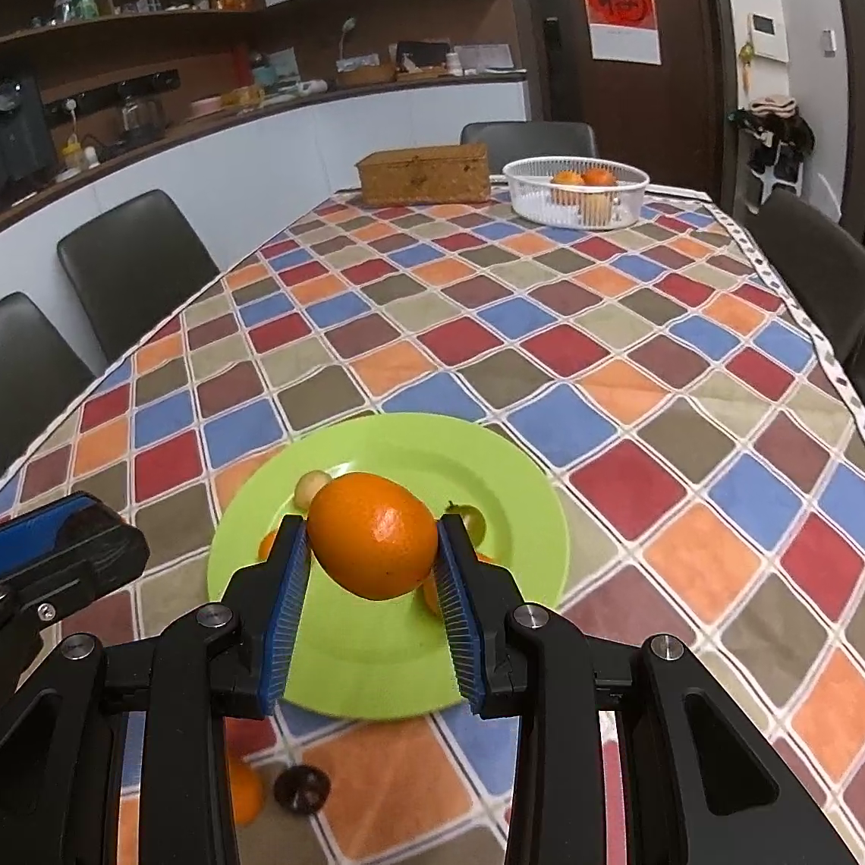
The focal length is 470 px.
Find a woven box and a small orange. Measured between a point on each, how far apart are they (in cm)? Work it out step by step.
Woven box: pixel (433, 174), depth: about 81.3 cm
Small orange: pixel (370, 530), depth: about 10.6 cm
Difference in the image plane: about 47.7 cm
Depth difference = 81.3 - 10.6 = 70.7 cm
Straight-line distance = sqrt(difference in the image plane^2 + depth difference^2) = sqrt(47.7^2 + 70.7^2) = 85.3 cm
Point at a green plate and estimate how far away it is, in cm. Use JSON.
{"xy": [379, 661], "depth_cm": 21.9}
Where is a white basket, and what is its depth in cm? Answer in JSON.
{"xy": [593, 209], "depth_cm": 61.5}
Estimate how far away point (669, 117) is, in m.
1.548
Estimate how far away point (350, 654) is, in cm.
22.6
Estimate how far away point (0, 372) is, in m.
0.673
